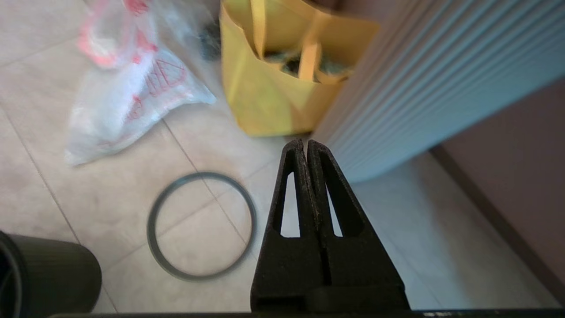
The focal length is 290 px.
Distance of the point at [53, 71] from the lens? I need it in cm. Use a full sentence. In camera coordinates, the point at [53, 71] has a depth of 76.0 centimeters.
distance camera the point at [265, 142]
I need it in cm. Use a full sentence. The depth of the point at [265, 142] is 75.5 centimeters.
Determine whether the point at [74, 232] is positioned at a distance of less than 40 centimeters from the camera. no
